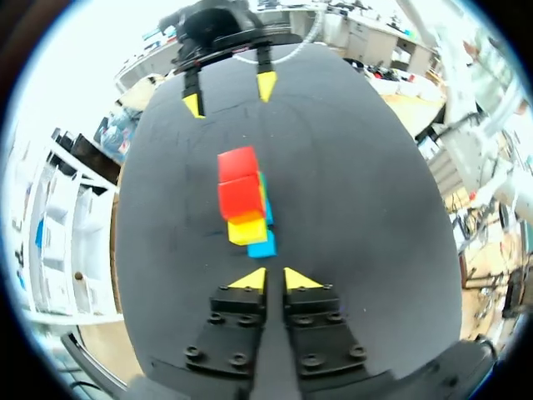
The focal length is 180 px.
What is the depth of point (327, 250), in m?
0.225
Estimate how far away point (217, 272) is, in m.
0.228
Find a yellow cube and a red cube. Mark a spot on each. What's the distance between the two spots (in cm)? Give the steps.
Yellow cube: pixel (251, 232), depth: about 15.2 cm
Red cube: pixel (237, 162), depth: about 14.4 cm
Gap across the image: about 6.1 cm
Depth gap = 15.2 - 14.4 = 0.8 cm
Straight-line distance = sqrt(gap across the image^2 + depth gap^2) = sqrt(6.1^2 + 0.8^2) = 6.2 cm
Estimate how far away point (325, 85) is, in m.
0.344
